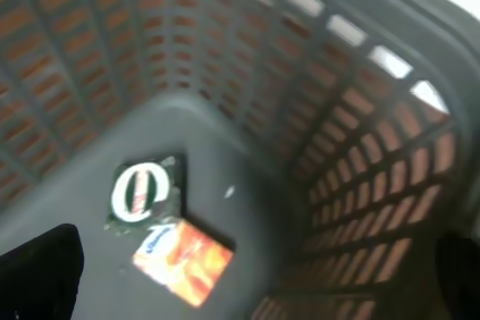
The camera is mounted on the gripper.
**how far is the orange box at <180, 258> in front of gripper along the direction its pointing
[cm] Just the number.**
16.4

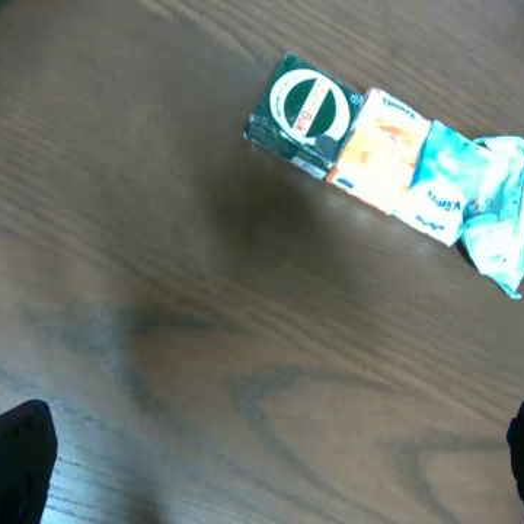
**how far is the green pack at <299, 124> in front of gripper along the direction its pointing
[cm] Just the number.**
24.1

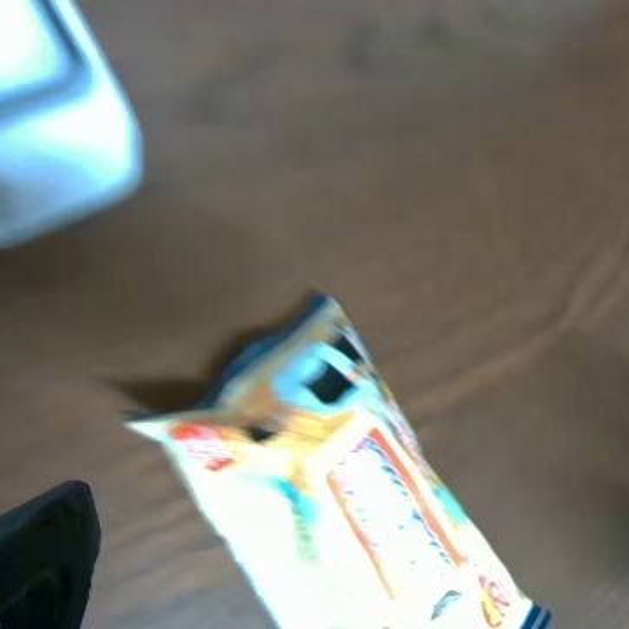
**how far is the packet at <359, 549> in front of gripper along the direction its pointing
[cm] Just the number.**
11.4

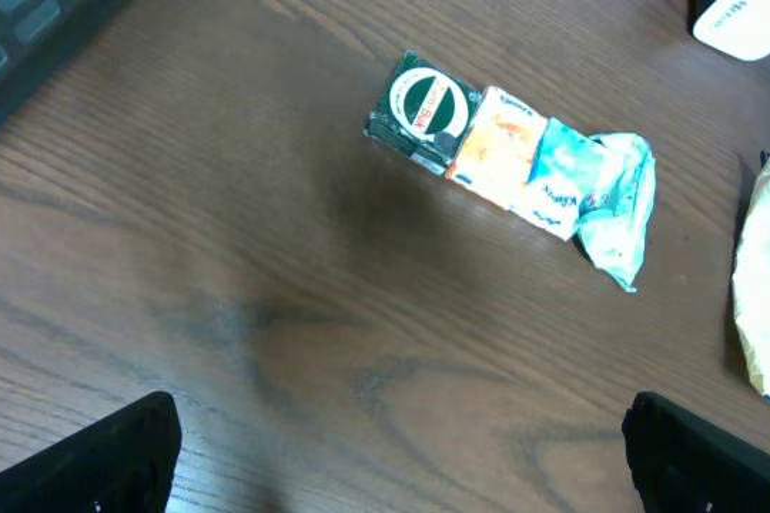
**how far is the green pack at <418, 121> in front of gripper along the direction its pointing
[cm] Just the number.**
24.1

